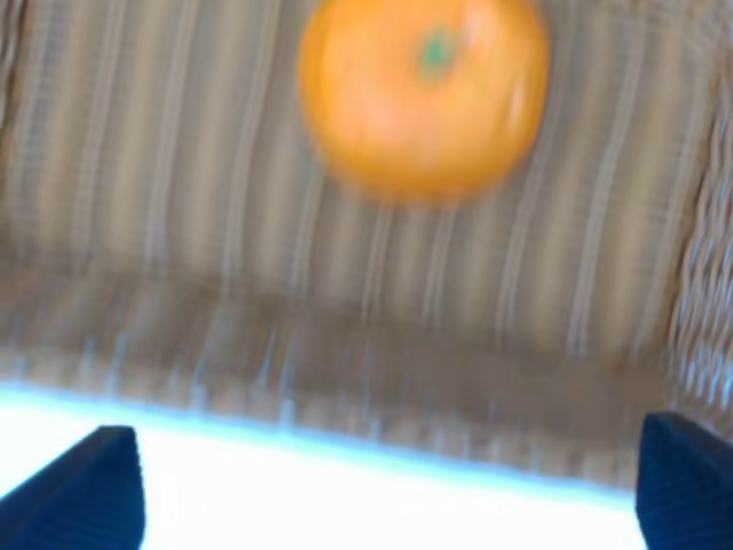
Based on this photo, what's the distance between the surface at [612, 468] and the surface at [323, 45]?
166 mm

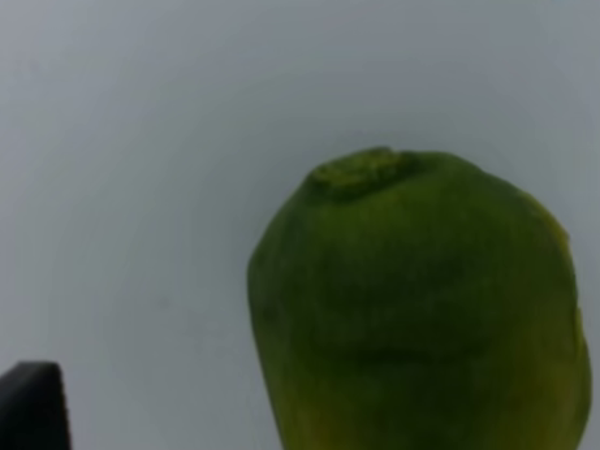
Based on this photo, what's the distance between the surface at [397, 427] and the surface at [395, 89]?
84 mm

